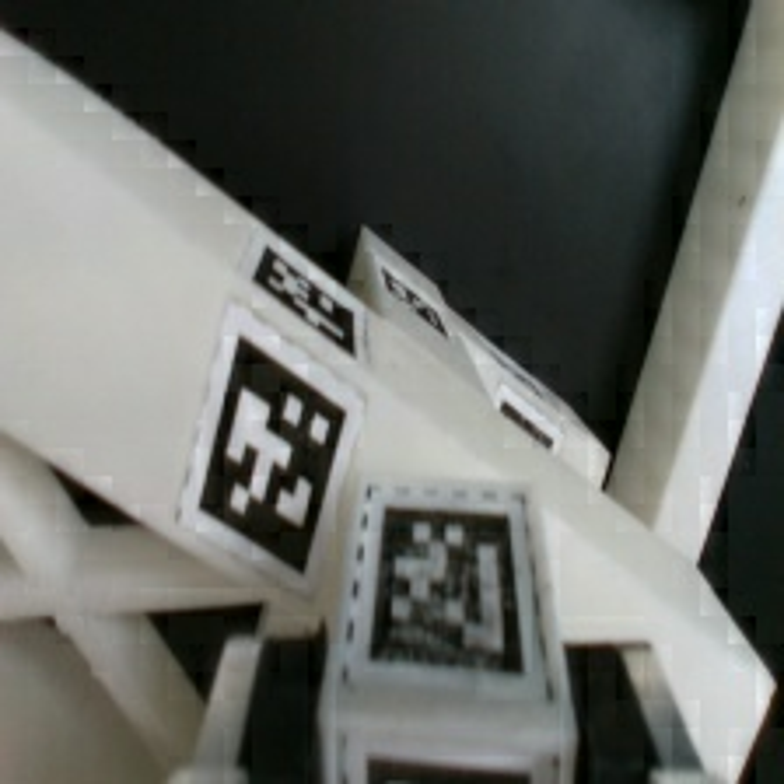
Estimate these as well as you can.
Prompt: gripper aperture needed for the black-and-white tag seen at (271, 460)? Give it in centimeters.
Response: 2.7 centimeters

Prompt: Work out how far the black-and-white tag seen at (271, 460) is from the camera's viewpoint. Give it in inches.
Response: 4.2 inches

